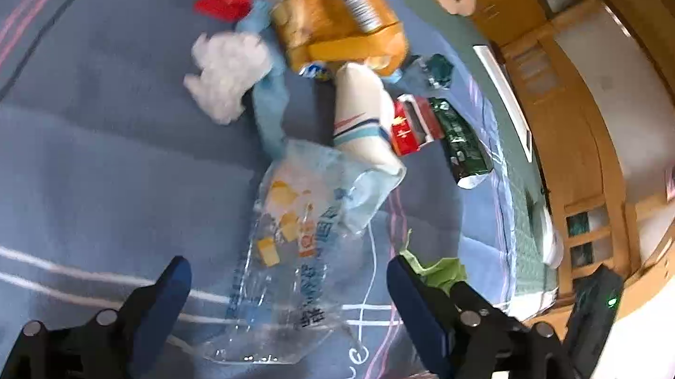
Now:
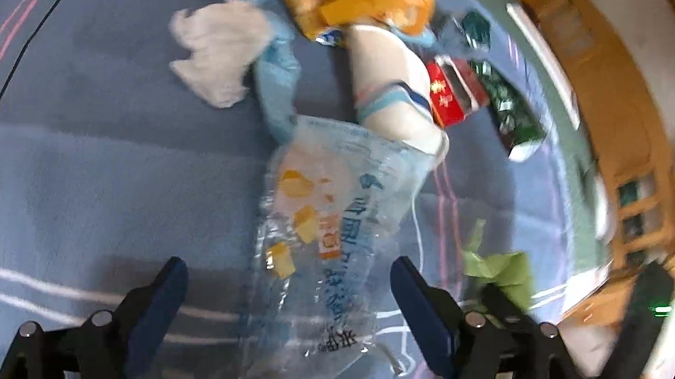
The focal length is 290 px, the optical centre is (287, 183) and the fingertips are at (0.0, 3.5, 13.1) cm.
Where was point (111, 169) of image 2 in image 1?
[121, 165]
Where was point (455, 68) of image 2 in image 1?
[415, 104]
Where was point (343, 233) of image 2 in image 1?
[318, 234]
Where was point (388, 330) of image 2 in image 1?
[349, 320]
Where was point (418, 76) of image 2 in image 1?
[387, 114]
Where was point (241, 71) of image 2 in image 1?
[240, 94]
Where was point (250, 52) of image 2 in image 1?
[251, 80]
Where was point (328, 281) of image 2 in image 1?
[304, 274]
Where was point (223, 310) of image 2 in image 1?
[216, 293]
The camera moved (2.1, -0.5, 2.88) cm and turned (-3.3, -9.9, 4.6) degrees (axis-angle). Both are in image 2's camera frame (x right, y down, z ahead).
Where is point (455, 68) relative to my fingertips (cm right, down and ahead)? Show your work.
Same point in image 1: (415, 104)
Lens distortion: too large to triangulate
Depth by eye ≈ 21.7 cm
Right of the camera ≈ 15.3 cm
Down from the camera ≈ -10.6 cm
From the fingertips = (right, down, depth) − fingertips = (15.3, -10.6, 21.7) − (0.0, 3.5, 13.1) = (15.3, -14.1, 8.6) cm
Between the fingers? no
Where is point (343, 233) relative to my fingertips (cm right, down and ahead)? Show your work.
Same point in image 1: (318, 234)
Lens distortion: small
Corrected for the turn = (318, 234) rotated by (3.3, 9.9, -4.6) degrees = (373, 214)
Shift in x = 373 − 343 = 30 px
Pixels from centre = 373 − 287 = 86 px
Depth = (focal length × move right − pixels from centre × move ahead) / shift = (290 × 2.1 − 86 × 2.88) / 30 = (609 − 247.68) / 30 = 361.32 / 30 = 12.0 cm
Right of the camera = (x − centre x) × depth / focal length = (343 − 287) × 12.0 / 290 = 2.3 cm
Down from the camera = (y − centre y) × depth / focal length = (233 − 183) × 12.0 / 290 = 2.1 cm
From the fingertips = (right, down, depth) − fingertips = (2.3, 2.1, 12.0) − (0.0, 3.5, 13.1) = (2.3, -1.4, -1.1) cm
Between the fingers? maybe
